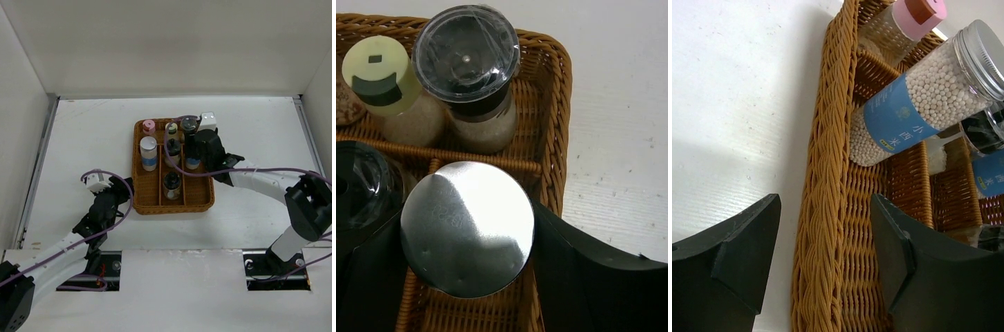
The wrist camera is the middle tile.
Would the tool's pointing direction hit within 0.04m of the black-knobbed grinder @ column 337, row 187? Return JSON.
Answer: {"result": false}
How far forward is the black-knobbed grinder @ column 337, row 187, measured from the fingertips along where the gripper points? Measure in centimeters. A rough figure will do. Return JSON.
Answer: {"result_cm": 1}
